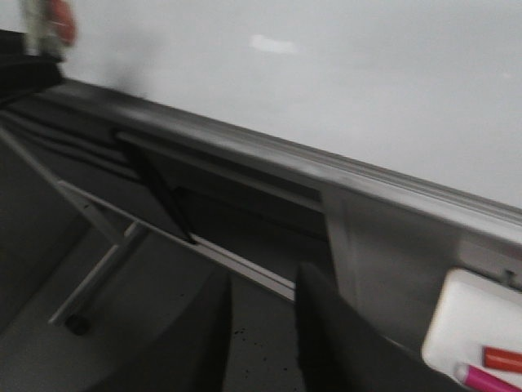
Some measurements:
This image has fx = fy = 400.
**Question:** Camera view: the marker @ (x=475, y=379) left or right of the gripper?
a) right
b) left
**Answer:** a) right

**Question:** Side of the white tray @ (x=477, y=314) with respect to the end effector: left or right?
a) right
b) left
**Answer:** a) right

**Question:** Report the distance the white tray lies ahead of the fingertips along the gripper's heading.
a) 16.4 centimetres
b) 7.9 centimetres
**Answer:** a) 16.4 centimetres

**Question:** in gripper-cam coordinates, is the white tray an up move or a down move?
a) up
b) down
**Answer:** b) down

